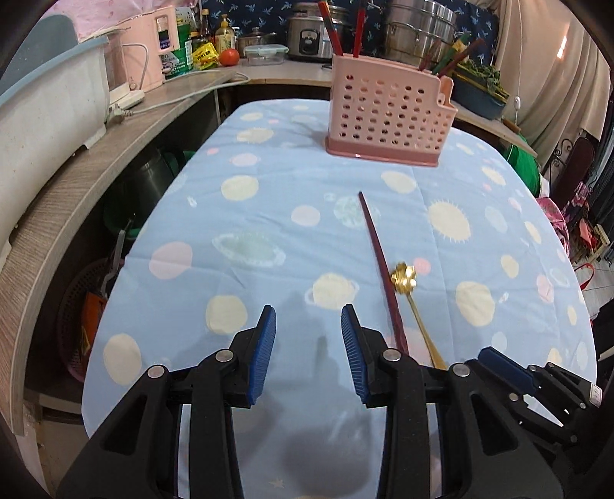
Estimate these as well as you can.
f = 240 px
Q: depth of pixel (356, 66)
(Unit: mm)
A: Estimated at 214 mm.
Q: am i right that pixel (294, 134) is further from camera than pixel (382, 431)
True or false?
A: true
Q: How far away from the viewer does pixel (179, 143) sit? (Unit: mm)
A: About 562 mm.
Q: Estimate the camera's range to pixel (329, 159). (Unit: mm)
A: Roughly 312 mm from the viewpoint.
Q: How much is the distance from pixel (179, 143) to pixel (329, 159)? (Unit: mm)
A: Best guess: 508 mm.
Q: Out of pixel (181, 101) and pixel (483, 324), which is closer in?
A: Pixel (483, 324), it seems.
